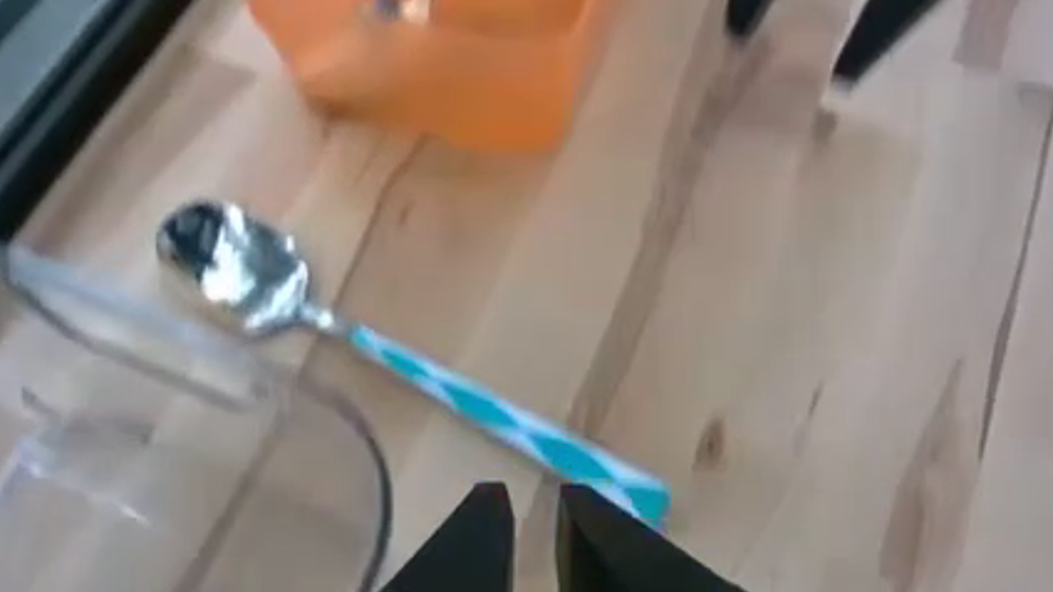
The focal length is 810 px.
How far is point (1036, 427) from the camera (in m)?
0.268
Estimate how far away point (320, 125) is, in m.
0.330
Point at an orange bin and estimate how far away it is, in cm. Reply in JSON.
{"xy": [479, 48], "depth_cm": 26.2}
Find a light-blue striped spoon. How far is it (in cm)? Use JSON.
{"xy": [402, 370], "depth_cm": 27.4}
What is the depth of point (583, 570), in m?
0.086
